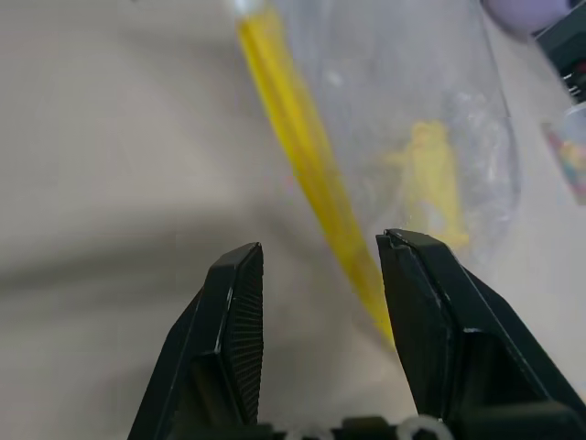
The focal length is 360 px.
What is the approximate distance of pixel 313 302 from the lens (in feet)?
0.387

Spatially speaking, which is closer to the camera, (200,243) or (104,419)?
(104,419)

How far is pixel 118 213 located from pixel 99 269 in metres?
0.018

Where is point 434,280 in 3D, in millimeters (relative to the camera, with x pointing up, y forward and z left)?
(-12, 67, -26)

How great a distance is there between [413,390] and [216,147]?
3.92 inches

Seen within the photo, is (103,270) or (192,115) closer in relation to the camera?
(103,270)

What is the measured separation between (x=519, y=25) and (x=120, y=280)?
1.733 feet

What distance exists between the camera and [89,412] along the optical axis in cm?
7.9

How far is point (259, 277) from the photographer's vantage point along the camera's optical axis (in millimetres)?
109

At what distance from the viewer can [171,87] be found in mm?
132

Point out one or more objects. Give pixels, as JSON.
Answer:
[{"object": "yellow zip strip", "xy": [306, 156]}]

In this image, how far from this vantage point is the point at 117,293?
0.305 ft

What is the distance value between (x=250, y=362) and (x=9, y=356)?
0.054 metres

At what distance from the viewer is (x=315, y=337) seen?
112mm

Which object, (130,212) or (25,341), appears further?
(130,212)

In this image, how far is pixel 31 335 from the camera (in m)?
0.081

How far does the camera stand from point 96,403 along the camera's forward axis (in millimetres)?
80

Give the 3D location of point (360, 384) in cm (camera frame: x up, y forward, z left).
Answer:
(-5.3, 11.3, -2.1)
